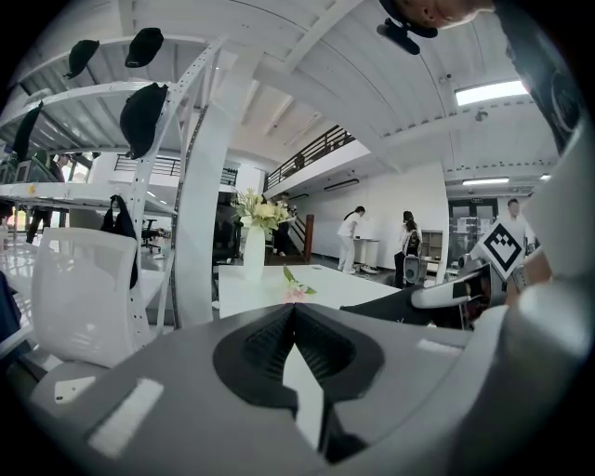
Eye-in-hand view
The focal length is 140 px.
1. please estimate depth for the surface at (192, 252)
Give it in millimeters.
723 mm.
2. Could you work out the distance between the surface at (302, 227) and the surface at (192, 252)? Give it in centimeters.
373.6 cm.
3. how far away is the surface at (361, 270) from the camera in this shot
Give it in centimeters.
299.6 cm.
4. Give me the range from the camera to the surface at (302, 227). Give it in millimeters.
4340 mm.
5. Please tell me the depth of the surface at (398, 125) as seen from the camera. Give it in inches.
62.7 in.
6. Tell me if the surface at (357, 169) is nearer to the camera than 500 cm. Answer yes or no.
Yes.
